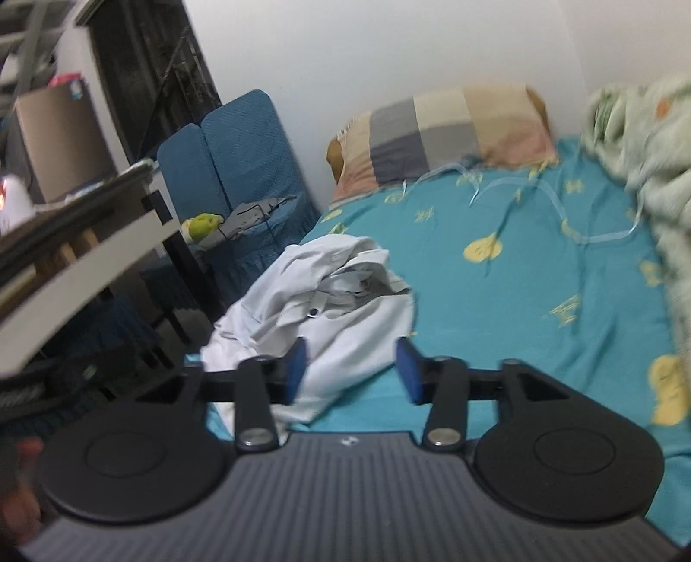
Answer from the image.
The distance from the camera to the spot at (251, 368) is 8.7 cm.
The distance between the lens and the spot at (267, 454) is 5.1 cm.
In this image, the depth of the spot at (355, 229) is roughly 73.7 cm.
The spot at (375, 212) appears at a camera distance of 79.3 cm.
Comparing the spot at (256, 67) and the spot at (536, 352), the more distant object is the spot at (256, 67).
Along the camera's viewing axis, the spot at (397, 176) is 93.3 cm out.
